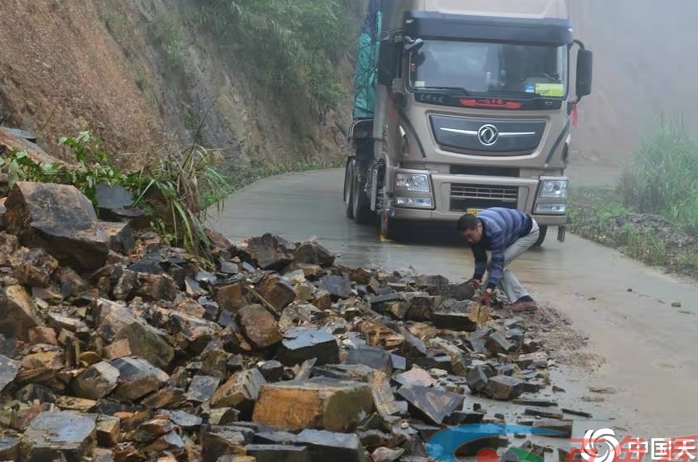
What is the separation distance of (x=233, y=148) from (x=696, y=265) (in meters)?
14.9

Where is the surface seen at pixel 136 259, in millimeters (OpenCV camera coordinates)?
(-1778, 239, 8537)

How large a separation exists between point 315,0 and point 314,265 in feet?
90.2

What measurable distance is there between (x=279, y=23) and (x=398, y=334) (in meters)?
25.3

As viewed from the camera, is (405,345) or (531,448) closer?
(531,448)

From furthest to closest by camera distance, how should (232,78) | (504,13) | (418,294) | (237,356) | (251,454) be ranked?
(232,78)
(504,13)
(418,294)
(237,356)
(251,454)

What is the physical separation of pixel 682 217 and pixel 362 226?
642 centimetres

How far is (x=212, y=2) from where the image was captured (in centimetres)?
3023

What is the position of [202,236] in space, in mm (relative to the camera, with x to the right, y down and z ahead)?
(-1396, 55, 9732)

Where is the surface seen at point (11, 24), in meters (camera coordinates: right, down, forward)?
(-5.35, -3.27, 16.24)

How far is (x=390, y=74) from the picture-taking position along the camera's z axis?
14574mm

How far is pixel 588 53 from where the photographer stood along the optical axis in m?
14.9

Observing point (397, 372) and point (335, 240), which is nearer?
point (397, 372)

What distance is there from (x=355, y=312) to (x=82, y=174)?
2.81 metres

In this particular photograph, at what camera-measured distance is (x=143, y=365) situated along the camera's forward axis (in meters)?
6.21

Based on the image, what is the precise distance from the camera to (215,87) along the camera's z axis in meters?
28.8

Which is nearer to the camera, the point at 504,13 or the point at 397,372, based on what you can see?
the point at 397,372

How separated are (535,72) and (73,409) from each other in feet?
33.7

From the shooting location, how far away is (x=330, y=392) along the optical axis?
602cm

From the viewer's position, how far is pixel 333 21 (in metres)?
36.2

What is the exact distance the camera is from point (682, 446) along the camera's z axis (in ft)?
20.3

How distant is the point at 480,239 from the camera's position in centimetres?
1006

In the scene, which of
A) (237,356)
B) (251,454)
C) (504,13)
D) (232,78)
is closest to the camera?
(251,454)
